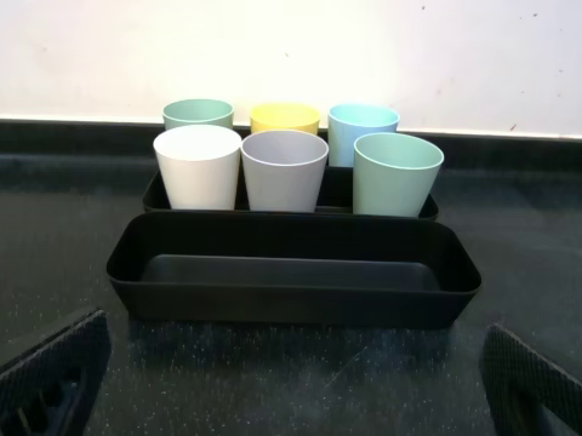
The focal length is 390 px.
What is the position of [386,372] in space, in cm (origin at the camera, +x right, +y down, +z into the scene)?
(6.2, 10.2, 26.0)

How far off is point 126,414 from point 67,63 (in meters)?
0.390

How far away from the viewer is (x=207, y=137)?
0.366 m

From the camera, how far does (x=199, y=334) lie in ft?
0.910

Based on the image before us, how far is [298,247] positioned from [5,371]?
0.285m

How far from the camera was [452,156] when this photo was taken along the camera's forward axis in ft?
1.599

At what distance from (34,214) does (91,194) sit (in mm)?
60

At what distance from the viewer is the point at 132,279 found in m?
0.305

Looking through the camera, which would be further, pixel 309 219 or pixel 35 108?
pixel 35 108

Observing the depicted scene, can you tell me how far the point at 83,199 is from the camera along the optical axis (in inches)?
16.35

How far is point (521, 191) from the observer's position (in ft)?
1.572

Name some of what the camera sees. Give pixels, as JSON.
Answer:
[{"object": "black tray", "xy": [290, 285]}]

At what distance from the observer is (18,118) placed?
46.3cm

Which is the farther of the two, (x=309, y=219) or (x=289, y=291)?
(x=309, y=219)

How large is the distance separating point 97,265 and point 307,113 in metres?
0.262

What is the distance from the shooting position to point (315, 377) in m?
0.254

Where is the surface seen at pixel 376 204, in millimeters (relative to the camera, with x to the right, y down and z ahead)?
(73, -12, 340)

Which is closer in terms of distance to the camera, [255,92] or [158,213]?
[158,213]
